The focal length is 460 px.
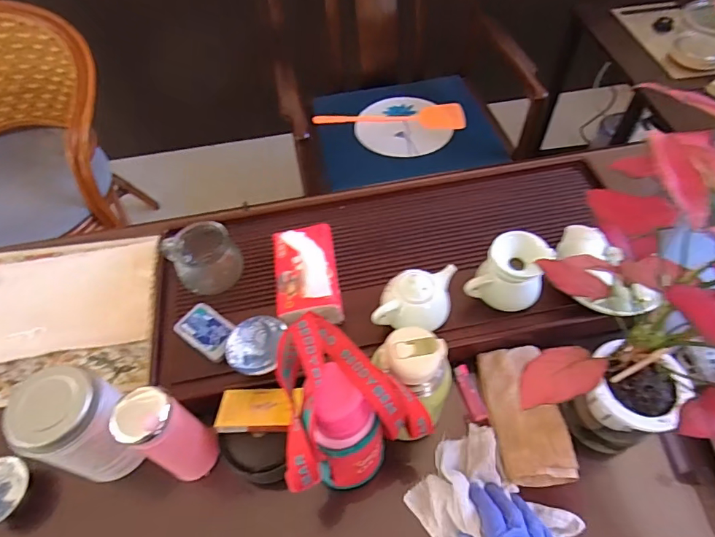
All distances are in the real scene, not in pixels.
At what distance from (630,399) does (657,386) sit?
0.04 meters

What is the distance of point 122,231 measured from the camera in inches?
33.96

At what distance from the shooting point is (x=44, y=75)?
1307mm

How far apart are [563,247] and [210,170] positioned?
1.86 meters

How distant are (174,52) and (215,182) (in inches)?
23.92

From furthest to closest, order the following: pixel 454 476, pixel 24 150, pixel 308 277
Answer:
pixel 24 150, pixel 308 277, pixel 454 476

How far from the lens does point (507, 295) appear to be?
24.55 inches

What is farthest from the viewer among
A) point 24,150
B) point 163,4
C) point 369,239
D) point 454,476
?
point 163,4

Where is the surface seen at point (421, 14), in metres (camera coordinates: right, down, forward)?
(0.191, -0.762, 1.380)

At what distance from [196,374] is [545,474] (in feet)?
1.53

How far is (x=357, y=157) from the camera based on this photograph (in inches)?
50.53

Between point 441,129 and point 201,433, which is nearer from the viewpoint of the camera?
point 201,433

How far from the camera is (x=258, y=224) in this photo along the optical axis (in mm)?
738

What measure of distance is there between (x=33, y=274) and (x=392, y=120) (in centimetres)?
100.7

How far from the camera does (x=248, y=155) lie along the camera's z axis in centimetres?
221.2

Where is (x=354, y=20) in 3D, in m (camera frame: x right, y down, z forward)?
(-0.008, -0.733, 1.358)

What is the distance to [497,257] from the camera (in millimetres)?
616

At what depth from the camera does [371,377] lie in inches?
17.05

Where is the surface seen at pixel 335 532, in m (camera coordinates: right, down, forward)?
(-0.049, 0.600, 1.045)

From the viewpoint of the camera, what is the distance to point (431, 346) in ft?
1.59

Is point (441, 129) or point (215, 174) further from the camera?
point (215, 174)

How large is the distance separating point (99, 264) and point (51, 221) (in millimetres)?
660

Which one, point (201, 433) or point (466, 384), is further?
point (466, 384)
